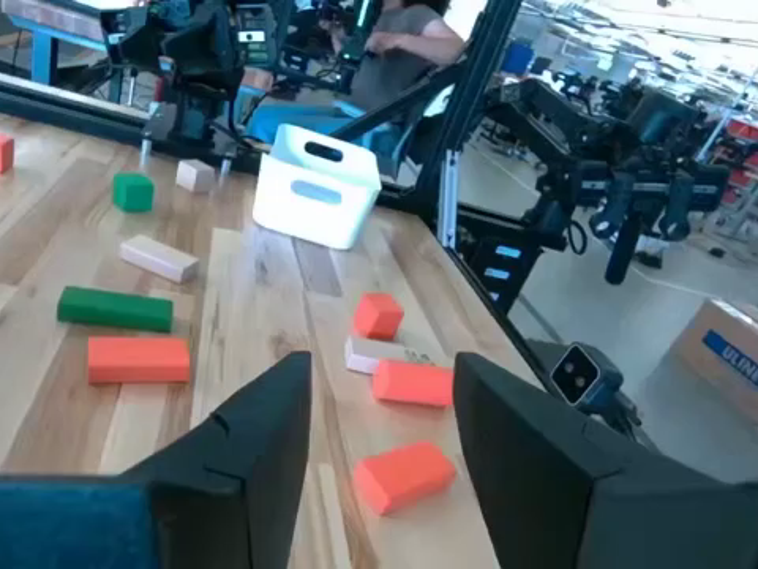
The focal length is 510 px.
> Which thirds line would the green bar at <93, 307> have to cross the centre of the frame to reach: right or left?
right
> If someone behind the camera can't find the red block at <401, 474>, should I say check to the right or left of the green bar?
right
